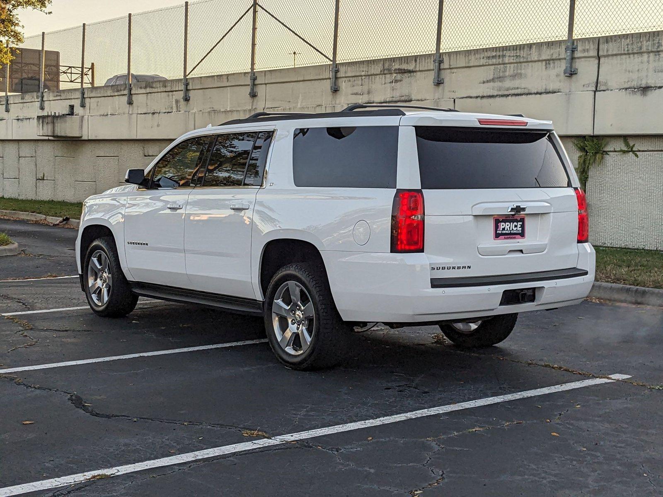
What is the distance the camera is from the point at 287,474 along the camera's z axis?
425 centimetres

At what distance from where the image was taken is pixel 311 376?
20.8 ft

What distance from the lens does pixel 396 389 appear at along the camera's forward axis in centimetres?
600

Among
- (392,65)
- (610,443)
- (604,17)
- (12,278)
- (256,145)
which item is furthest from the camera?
(392,65)

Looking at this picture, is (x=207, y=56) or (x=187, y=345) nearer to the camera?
(x=187, y=345)

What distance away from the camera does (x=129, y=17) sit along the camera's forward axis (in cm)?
2500

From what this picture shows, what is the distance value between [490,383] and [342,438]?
176 centimetres

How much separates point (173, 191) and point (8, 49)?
21561mm

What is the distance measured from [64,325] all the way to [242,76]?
1356 cm

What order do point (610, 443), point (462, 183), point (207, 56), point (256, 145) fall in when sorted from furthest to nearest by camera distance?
point (207, 56) > point (256, 145) > point (462, 183) > point (610, 443)

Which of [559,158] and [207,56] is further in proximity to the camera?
[207,56]

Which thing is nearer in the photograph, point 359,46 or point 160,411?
point 160,411

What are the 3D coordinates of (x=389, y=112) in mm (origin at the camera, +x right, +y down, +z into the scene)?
(413, -969, 6164)

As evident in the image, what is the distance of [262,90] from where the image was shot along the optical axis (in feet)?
67.2

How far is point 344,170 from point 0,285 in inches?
252

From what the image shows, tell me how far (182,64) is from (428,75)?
838 centimetres

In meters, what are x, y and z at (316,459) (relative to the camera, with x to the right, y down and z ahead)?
(-0.08, 1.09, 4.48)

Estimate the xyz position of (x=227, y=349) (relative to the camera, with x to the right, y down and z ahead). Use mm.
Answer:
(-879, 854, 7324)

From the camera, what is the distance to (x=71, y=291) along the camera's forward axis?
10.5 meters

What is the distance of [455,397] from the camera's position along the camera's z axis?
19.0 feet

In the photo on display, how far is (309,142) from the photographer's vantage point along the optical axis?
6609 millimetres

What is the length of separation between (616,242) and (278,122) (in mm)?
9303

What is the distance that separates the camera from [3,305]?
368 inches
